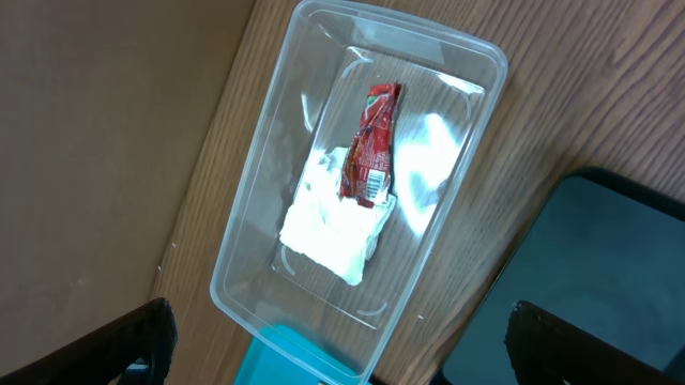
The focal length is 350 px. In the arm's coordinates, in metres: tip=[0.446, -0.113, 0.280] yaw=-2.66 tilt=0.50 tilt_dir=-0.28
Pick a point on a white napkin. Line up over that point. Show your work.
White napkin: at (332, 228)
Where the gripper would land: (441, 201)
Error right in the image ~ -0.115 m
Error up in the image ~ -0.034 m
Image right, in the arm's axes = (cos(yaw), sin(yaw)) = (cos(-2.66), sin(-2.66)) = (-0.886, -0.463)
Image up, in the arm's axes = (-sin(yaw), cos(yaw)) = (0.463, -0.886)
Move = error right * image right + error up * image up = -0.115 * (-0.886, -0.463) + (-0.034) * (0.463, -0.886) = (0.086, 0.083) m
Target = tip + move = (0.446, -0.113) + (0.086, 0.083) = (0.532, -0.030) m
Length of the move = sqrt(0.086**2 + 0.083**2) = 0.120 m
Lined up before the move (within 0.02 m)? 0.120 >= 0.02, so no
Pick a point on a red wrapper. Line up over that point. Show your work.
Red wrapper: at (365, 183)
Where the gripper would land: (441, 201)
Error right in the image ~ -0.073 m
Error up in the image ~ 0.019 m
Image right, in the arm's axes = (cos(yaw), sin(yaw)) = (cos(-2.66), sin(-2.66)) = (-0.886, -0.463)
Image up, in the arm's axes = (-sin(yaw), cos(yaw)) = (0.463, -0.886)
Move = error right * image right + error up * image up = -0.073 * (-0.886, -0.463) + 0.019 * (0.463, -0.886) = (0.073, 0.017) m
Target = tip + move = (0.446, -0.113) + (0.073, 0.017) = (0.519, -0.096) m
Length of the move = sqrt(0.073**2 + 0.017**2) = 0.075 m
Lined up before the move (within 0.02 m)? 0.075 >= 0.02, so no
